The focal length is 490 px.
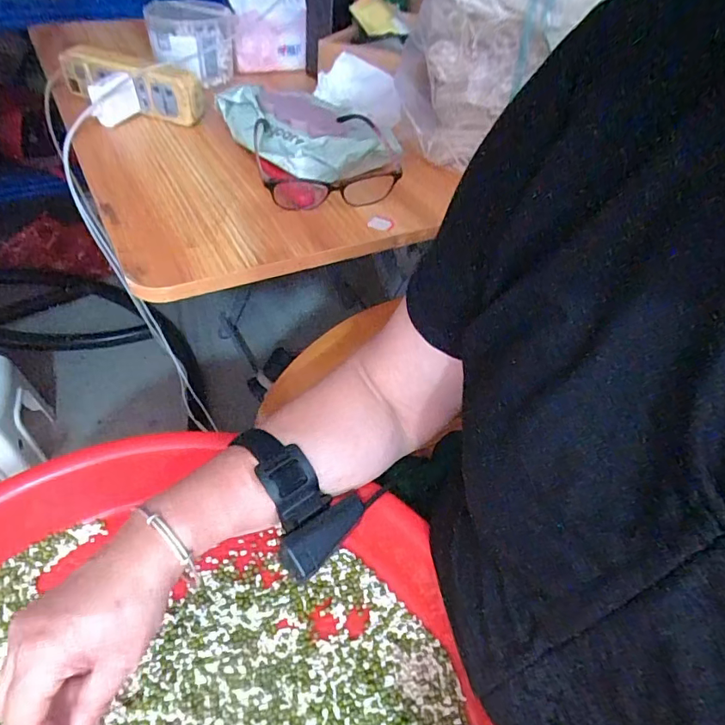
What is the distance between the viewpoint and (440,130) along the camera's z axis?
575 mm

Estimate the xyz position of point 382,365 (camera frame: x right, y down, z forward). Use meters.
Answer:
(0.013, 0.004, 0.369)

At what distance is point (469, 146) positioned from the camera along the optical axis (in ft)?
1.879

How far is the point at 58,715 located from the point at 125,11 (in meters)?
1.867

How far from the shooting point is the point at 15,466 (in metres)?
0.906

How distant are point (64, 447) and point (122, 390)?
205 mm

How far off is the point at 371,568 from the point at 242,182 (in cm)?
41.8

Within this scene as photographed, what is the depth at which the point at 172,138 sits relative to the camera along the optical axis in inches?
24.14

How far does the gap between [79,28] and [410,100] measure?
774 millimetres

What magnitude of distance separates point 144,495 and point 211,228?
26.0cm

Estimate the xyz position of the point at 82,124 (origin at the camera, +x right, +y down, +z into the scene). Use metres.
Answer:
(-0.339, -0.285, 0.592)

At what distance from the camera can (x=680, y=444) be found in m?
0.190

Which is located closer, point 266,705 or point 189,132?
point 266,705

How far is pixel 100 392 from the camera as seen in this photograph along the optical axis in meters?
1.169

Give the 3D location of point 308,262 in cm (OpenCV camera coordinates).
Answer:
(-5.2, -9.1, 46.5)

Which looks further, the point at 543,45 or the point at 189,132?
the point at 189,132

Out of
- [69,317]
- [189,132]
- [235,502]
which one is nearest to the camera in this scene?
[235,502]

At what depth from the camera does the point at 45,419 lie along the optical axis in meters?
1.074

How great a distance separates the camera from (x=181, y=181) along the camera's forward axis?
532mm

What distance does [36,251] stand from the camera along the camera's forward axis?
1403 mm

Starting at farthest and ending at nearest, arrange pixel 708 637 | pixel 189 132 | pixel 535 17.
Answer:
pixel 189 132
pixel 535 17
pixel 708 637

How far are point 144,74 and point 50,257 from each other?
1073 millimetres
